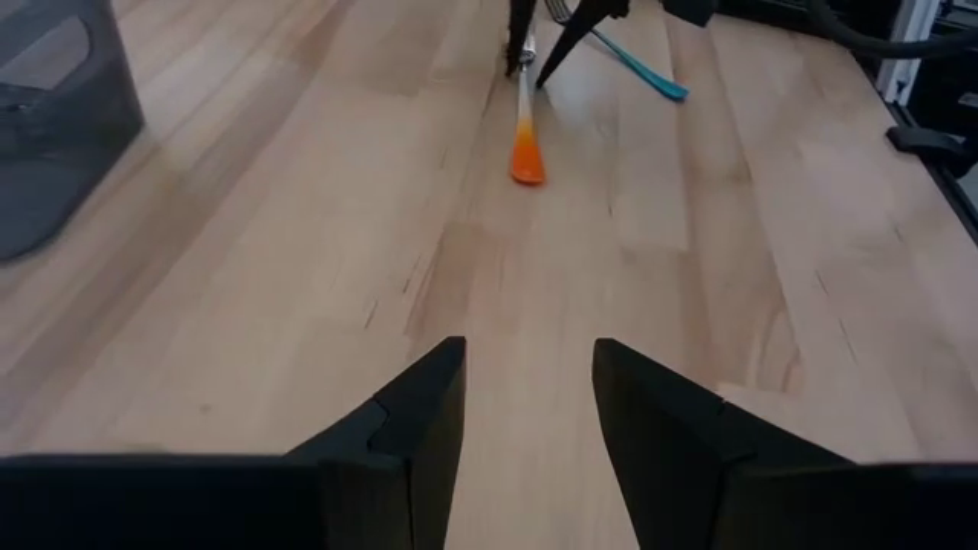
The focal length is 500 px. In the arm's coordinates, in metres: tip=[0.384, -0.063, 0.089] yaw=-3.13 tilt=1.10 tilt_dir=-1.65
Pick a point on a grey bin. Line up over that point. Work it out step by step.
Grey bin: pixel (69, 101)
Spot straight below the gripper: (475, 504)
Error right in the image ~ -0.189 m
Error up in the image ~ 0.142 m
Image right, in the arm's axes = (cos(yaw), sin(yaw)) = (cos(-3.13), sin(-3.13)) = (-1.000, -0.012)
Image up, in the arm's axes = (-sin(yaw), cos(yaw)) = (0.012, -1.000)
Move = error right * image right + error up * image up = -0.189 * (-1.000, -0.012) + 0.142 * (0.012, -1.000) = (0.191, -0.140) m
Target = tip + move = (0.384, -0.063) + (0.191, -0.140) = (0.575, -0.203) m
Length of the move = sqrt(0.191**2 + (-0.140)**2) = 0.237 m
Lined up to begin with (within 0.02 m)? 0.237 >= 0.02, so no
